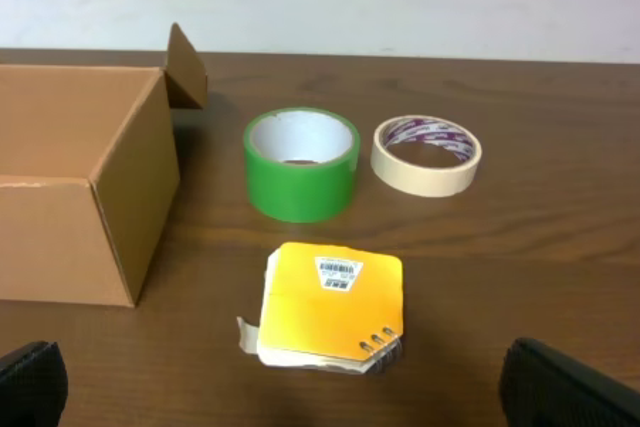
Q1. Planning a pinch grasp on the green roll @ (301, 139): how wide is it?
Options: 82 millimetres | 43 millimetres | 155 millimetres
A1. 82 millimetres

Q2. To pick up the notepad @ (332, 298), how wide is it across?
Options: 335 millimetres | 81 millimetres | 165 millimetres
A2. 81 millimetres

